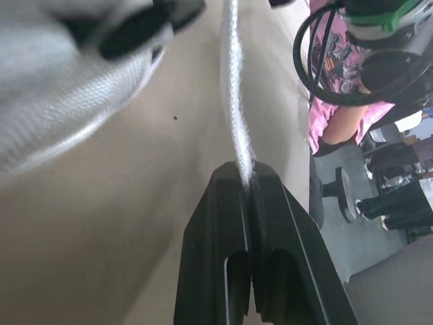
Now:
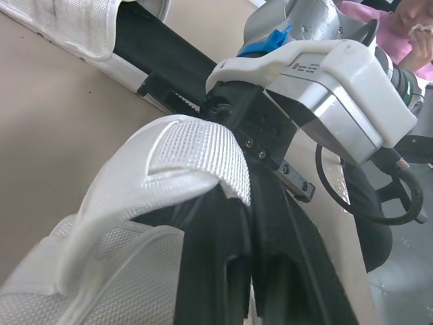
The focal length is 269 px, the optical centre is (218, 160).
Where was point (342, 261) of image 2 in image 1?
[286, 178]
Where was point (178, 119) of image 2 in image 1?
moved
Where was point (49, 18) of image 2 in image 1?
out of view
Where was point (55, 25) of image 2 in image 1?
out of view
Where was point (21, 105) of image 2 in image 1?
out of view
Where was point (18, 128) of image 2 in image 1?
out of view
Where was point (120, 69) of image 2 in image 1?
out of view
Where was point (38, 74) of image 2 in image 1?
out of view
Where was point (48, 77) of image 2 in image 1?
out of view
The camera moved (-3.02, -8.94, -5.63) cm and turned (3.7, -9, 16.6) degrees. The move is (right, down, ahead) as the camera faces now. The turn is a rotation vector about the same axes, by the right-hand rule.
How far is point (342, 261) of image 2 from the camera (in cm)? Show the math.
Same point in image 1: (286, 178)
Lens distortion: small
Corrected for the turn = (286, 178) rotated by (-3.7, 9, -16.6) degrees = (338, 169)
Parallax in y = 169 - 261 = -92 px
Pixels from centre = 169 - 160 = 9 px
Depth = (focal length * move down - pixels from centre * move ahead) / parallax = (269 * (-8.94) - 9 * (-5.63)) / (-92) = (-2404.86 - (-50.67)) / (-92) = -2354.19 / (-92) = 25.6 cm
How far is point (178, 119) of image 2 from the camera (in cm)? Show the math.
Same point in image 1: it moved, so can't triangulate
Estimated depth: about 8.1 cm
